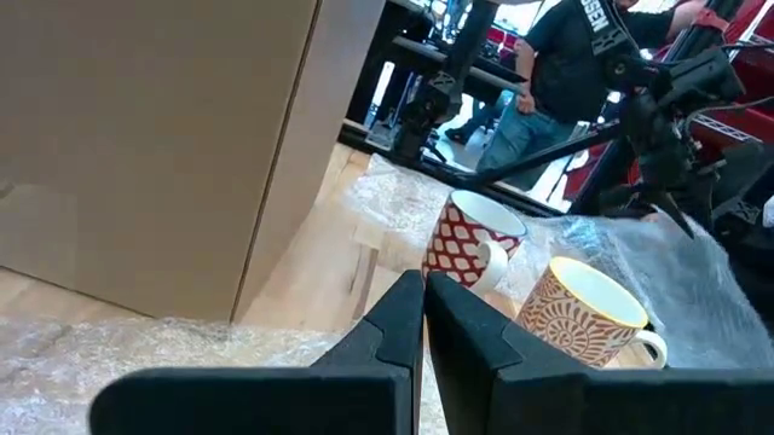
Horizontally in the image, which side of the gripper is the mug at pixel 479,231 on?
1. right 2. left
1
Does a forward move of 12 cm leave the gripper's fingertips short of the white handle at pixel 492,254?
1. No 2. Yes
2
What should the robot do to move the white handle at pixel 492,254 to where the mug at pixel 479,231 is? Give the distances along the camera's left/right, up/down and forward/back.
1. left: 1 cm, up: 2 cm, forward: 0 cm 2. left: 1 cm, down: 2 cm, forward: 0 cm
1
